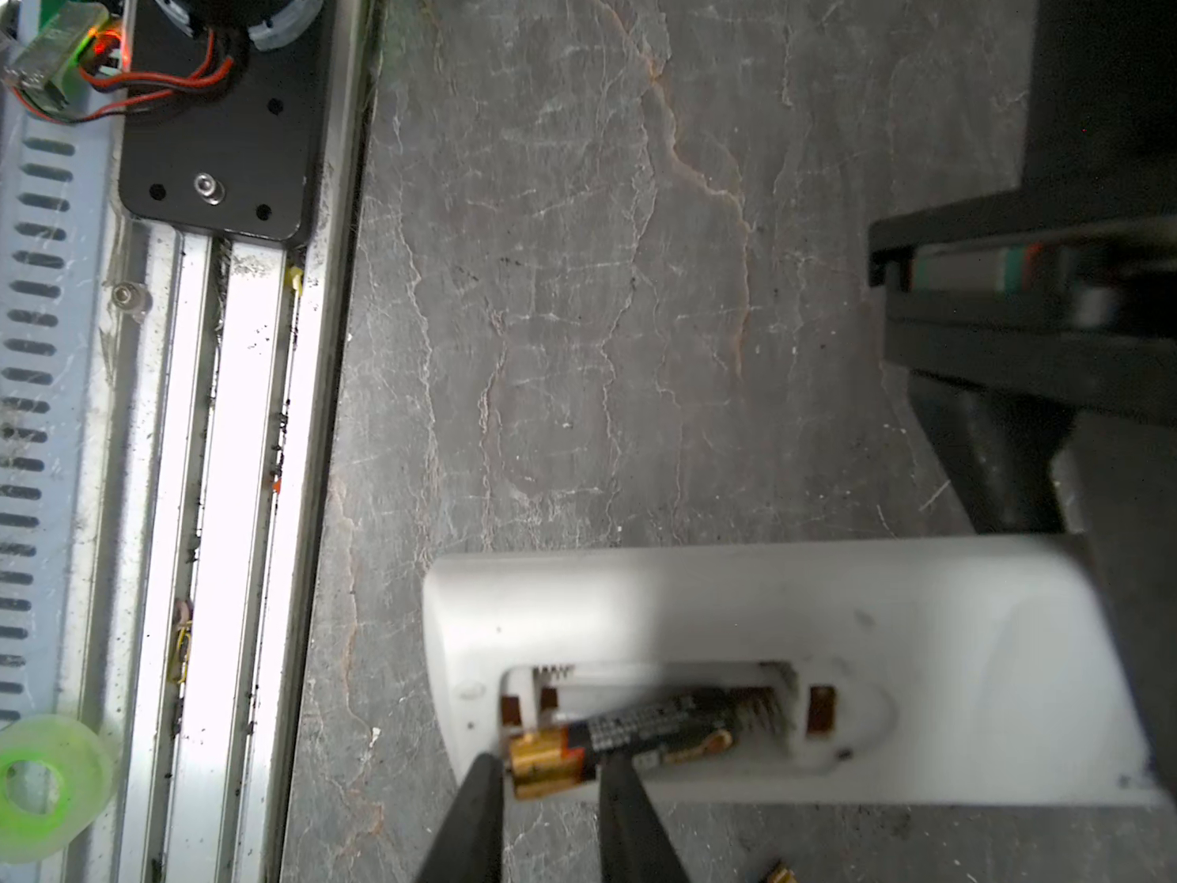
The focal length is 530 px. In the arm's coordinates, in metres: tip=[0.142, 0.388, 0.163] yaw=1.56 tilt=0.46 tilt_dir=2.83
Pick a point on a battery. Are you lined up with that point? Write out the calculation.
Battery: at (649, 728)
Where the gripper would land: (545, 768)
Error right in the image: about 0.020 m
Error up in the image: about 0.006 m
Image right, in the arm's axes = (cos(yaw), sin(yaw)) = (cos(1.56), sin(1.56)) = (0.011, 1.000)
Image up, in the arm's axes = (-sin(yaw), cos(yaw)) = (-1.000, 0.011)
Move = error right * image right + error up * image up = 0.020 * (0.011, 1.000) + 0.006 * (-1.000, 0.011) = (-0.006, 0.020) m
New position = tip + move = (0.142, 0.388) + (-0.006, 0.020) = (0.136, 0.408) m
Distance to move = sqrt((-0.006)^2 + 0.020^2) = 0.021 m
Lined up (within 0.02 m)? 0.021 >= 0.02, so no
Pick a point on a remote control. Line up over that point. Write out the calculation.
Remote control: at (771, 625)
Where the gripper would land: (545, 768)
Error right in the image: about 0.038 m
Error up in the image: about 0.026 m
Image right, in the arm's axes = (cos(yaw), sin(yaw)) = (cos(1.56), sin(1.56)) = (0.011, 1.000)
Image up, in the arm's axes = (-sin(yaw), cos(yaw)) = (-1.000, 0.011)
Move = error right * image right + error up * image up = 0.038 * (0.011, 1.000) + 0.026 * (-1.000, 0.011) = (-0.026, 0.038) m
New position = tip + move = (0.142, 0.388) + (-0.026, 0.038) = (0.116, 0.426) m
Distance to move = sqrt((-0.026)^2 + 0.038^2) = 0.046 m
Already lined up (within 0.02 m)? 0.046 >= 0.02, so no
